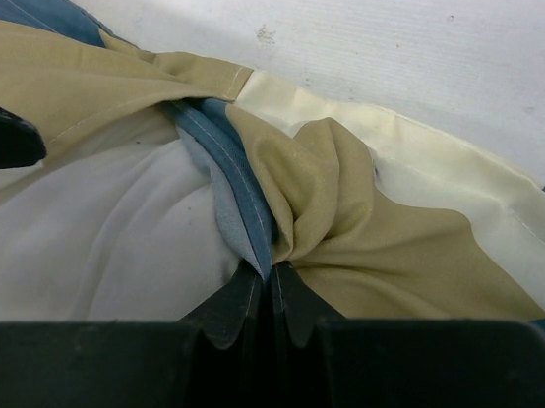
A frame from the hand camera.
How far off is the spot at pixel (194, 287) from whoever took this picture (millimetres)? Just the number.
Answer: 123
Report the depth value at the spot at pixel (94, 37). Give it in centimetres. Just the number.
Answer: 30.3
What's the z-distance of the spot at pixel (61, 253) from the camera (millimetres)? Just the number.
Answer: 130
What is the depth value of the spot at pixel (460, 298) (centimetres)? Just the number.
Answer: 16.5
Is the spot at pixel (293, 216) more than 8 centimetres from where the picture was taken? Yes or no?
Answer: yes
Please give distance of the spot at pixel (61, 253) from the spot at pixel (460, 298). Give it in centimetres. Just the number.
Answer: 15.8
